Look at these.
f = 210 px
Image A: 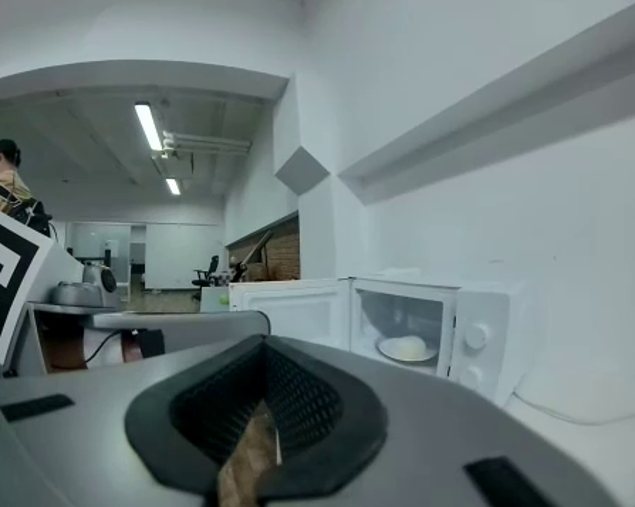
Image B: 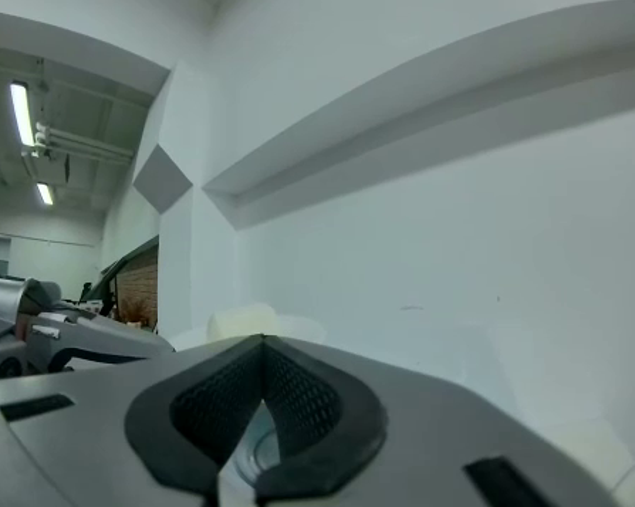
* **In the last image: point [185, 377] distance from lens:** 0.06 m.
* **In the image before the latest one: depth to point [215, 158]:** 3.62 m.
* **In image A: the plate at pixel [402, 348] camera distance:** 0.55 m.
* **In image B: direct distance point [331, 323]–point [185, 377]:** 0.52 m.
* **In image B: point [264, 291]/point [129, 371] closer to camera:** Point [129, 371].
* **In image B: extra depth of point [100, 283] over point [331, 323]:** 0.17 m.
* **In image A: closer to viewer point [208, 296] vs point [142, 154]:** Point [208, 296].
